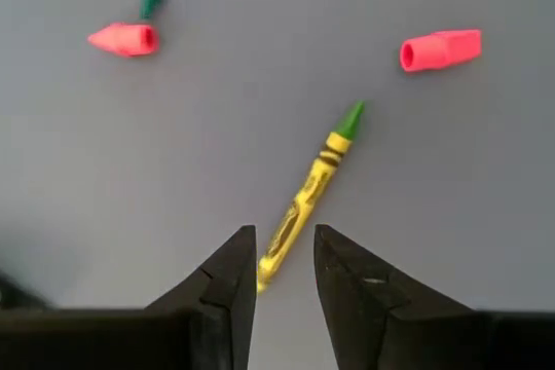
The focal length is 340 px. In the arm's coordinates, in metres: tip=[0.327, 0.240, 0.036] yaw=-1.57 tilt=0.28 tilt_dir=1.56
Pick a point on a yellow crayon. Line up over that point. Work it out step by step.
Yellow crayon: at (338, 140)
Going straight down, the gripper lands at: (303, 204)
Gap right in the picture ≈ 0.011 m
Gap up in the picture ≈ 0.027 m
Picture right, in the arm's axes = (cos(yaw), sin(yaw)) = (cos(-1.57), sin(-1.57)) = (0.001, -1.000)
Picture up, in the arm's axes = (-sin(yaw), cos(yaw)) = (1.000, 0.001)
Move = gap right × picture right + gap up × picture up = 0.011 × (0.001, -1.000) + 0.027 × (1.000, 0.001) = (0.027, -0.011) m
Goal = tip + move = (0.327, 0.240) + (0.027, -0.011) = (0.354, 0.229) m
Length of the move = √(0.027² + (-0.011)²) = 0.029 m
Already lined up (within 0.02 m)? 0.029 ≥ 0.02, so no
